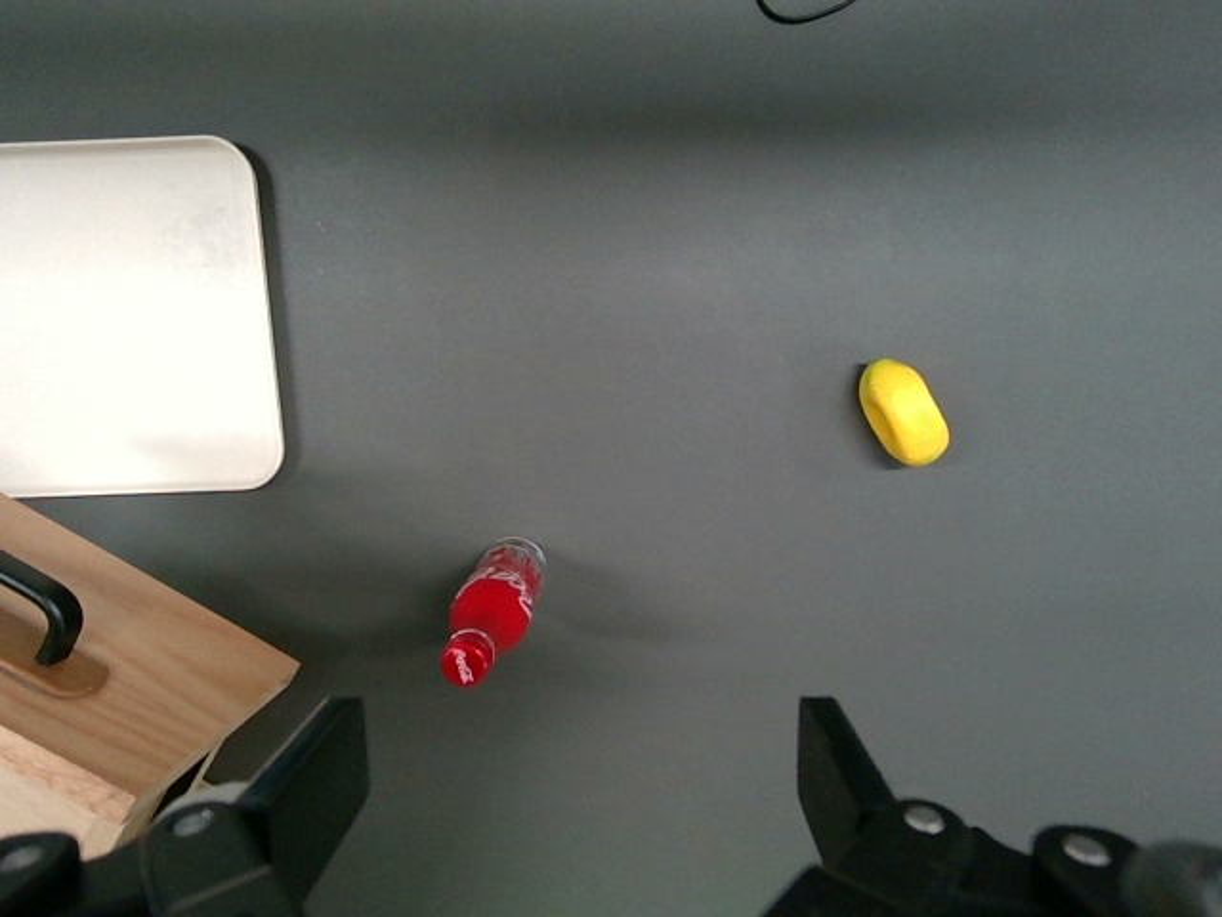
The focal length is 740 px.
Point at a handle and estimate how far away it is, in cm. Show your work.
Position in the image: (31, 583)
Edges: (27, 564), (68, 655)
Size in the image = sqrt((68 - 27)^2 + (655 - 564)^2) = 100 px
True size: about 4.5 cm
Distance = focal length * true size / size in the image = 740 * 4.5 / 100 = 33.3 cm
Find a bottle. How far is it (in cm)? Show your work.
Position in the image: (493, 602)
Edges: (459, 590), (524, 634)
Size in the image = sqrt((524 - 459)^2 + (634 - 590)^2) = 78 px
True size: about 5.2 cm
Distance = focal length * true size / size in the image = 740 * 5.2 / 78 = 49.3 cm
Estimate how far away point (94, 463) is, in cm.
59.1
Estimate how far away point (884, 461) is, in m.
0.593
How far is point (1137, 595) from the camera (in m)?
0.611
